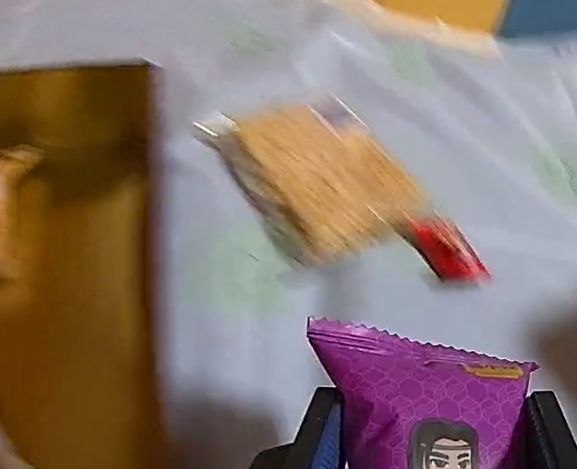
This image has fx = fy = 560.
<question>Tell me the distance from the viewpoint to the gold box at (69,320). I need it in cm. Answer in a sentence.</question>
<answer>The distance between the lens and the gold box at (69,320) is 23.1 cm.</answer>
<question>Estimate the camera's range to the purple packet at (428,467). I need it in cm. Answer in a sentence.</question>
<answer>The depth of the purple packet at (428,467) is 9.4 cm.</answer>
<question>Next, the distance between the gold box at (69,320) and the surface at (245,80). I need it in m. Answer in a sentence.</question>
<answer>Measured point to point, the gold box at (69,320) and the surface at (245,80) are 0.187 m apart.</answer>
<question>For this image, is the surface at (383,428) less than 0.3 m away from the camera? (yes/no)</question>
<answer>Yes</answer>
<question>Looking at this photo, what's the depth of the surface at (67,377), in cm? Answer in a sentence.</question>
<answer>Measured from the camera, the surface at (67,377) is 21.3 cm away.</answer>
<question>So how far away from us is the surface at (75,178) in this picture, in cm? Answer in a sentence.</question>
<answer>The estimated depth of the surface at (75,178) from the camera is 28.8 cm.</answer>
